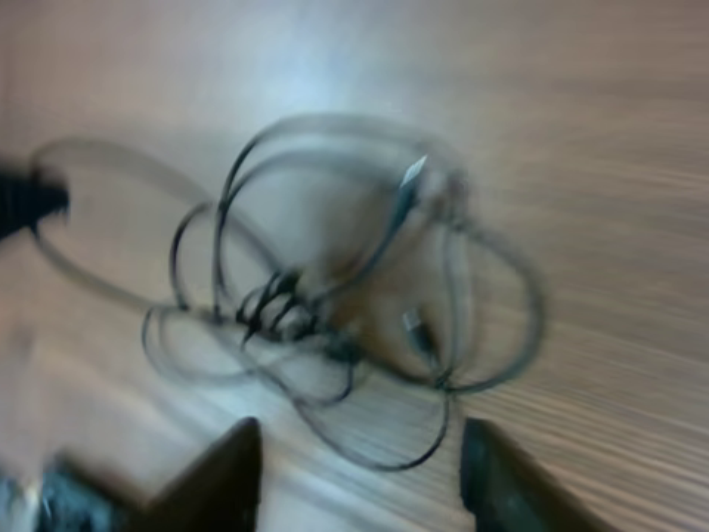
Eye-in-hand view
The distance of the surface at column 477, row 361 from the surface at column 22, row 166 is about 0.509 metres.
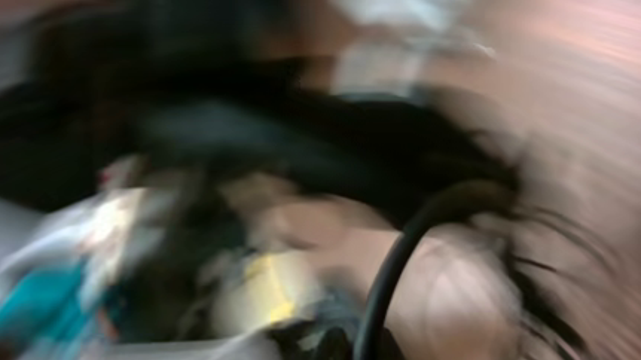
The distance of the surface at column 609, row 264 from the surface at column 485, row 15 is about 0.260 metres.
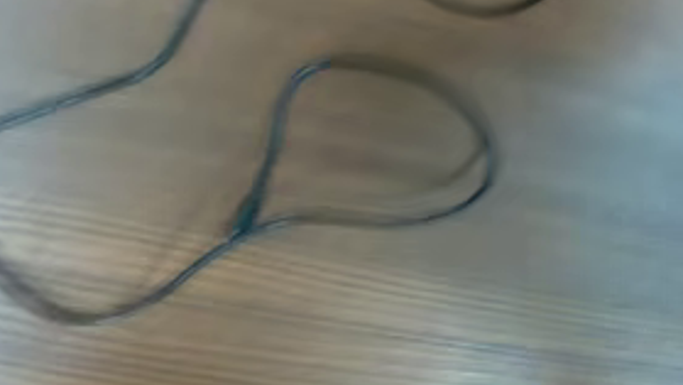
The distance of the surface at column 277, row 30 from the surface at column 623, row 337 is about 0.255 metres.
